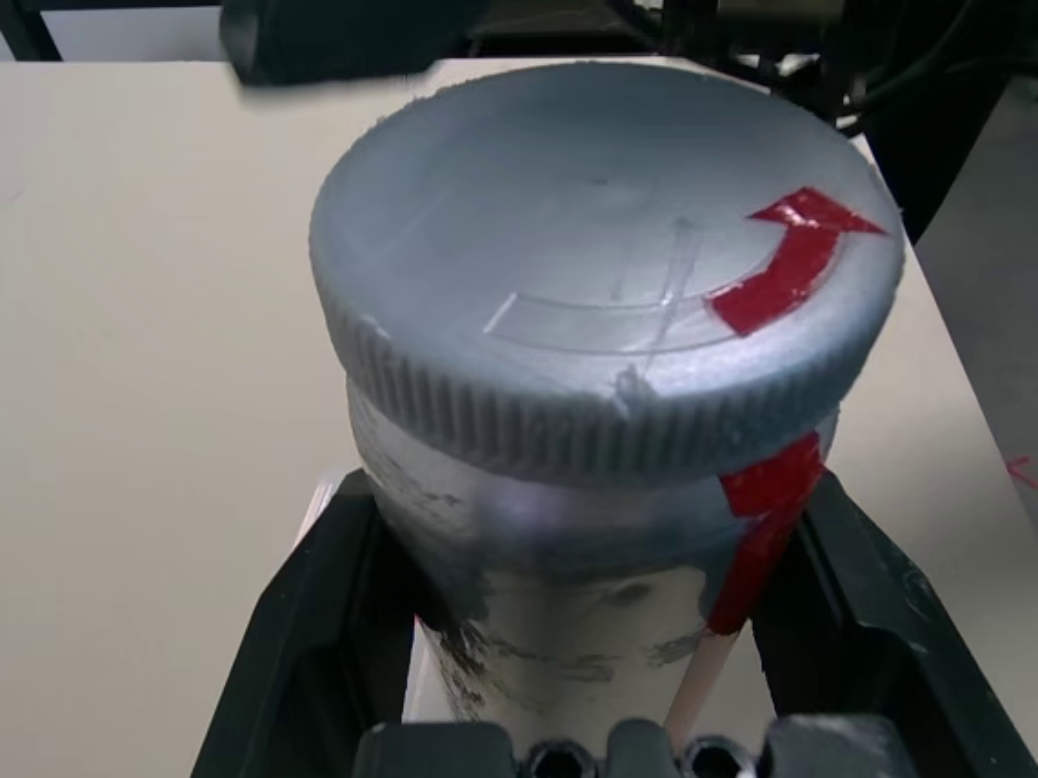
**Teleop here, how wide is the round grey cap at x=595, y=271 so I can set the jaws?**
Maybe 5.6 centimeters.

